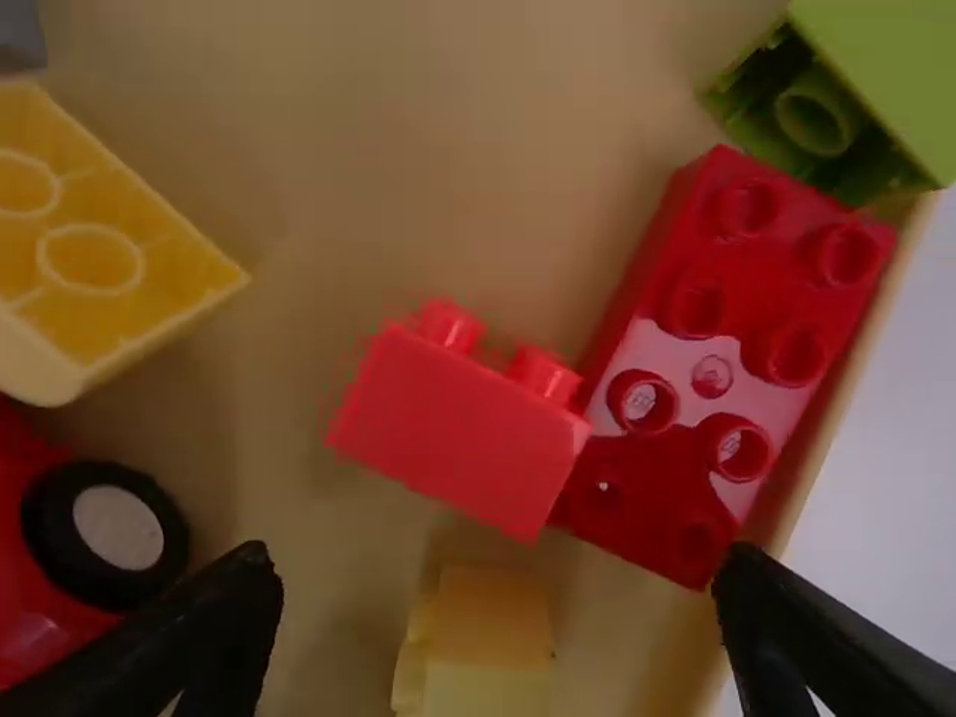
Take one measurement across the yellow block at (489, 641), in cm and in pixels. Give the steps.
Real size ~ 2.4 cm
Endpoints: (405, 641), (551, 641)
Size in the image = 551 - 405 = 146 px
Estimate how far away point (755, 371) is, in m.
0.089
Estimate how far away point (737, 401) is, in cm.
9.0
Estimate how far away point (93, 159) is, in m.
0.091
